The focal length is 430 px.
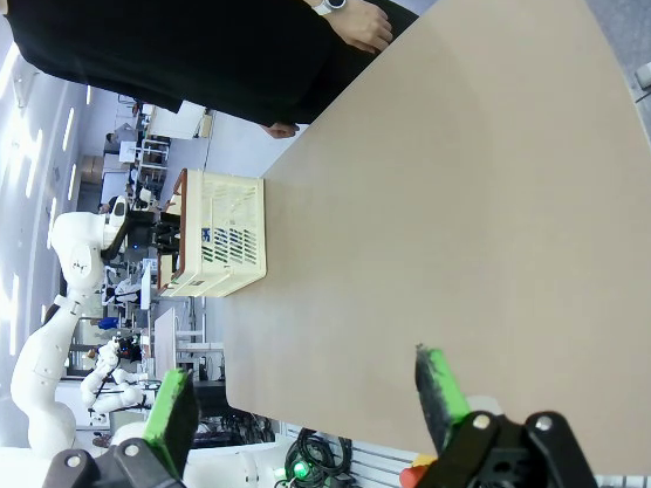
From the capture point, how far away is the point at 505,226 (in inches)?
17.20

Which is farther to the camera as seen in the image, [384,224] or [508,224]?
[384,224]

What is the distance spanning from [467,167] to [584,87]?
17.4cm

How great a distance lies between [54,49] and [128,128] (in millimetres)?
4973

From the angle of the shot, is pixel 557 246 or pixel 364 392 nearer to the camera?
pixel 557 246

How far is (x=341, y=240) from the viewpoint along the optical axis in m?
0.705

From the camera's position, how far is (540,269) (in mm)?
398

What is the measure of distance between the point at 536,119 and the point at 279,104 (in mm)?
494

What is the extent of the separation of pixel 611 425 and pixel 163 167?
5417mm

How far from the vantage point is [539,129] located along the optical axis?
39.6 centimetres

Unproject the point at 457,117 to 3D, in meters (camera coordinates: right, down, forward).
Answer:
(0.163, -0.156, 0.496)

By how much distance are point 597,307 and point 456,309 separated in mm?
180

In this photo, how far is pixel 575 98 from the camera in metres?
0.355

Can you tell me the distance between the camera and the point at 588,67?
0.337 metres

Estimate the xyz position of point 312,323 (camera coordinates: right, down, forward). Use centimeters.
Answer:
(-2.4, 14.7, 77.8)

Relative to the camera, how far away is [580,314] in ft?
1.176

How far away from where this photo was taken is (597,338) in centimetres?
33.9

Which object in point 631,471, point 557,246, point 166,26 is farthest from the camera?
point 166,26

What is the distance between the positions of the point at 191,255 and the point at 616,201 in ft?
2.399

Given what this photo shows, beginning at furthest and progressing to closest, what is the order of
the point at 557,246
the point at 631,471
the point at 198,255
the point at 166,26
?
the point at 198,255, the point at 166,26, the point at 557,246, the point at 631,471

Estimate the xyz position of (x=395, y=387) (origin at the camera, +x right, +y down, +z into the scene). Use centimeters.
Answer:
(9.8, 19.9, 56.5)

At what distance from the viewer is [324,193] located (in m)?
0.760

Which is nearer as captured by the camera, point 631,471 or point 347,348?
point 631,471
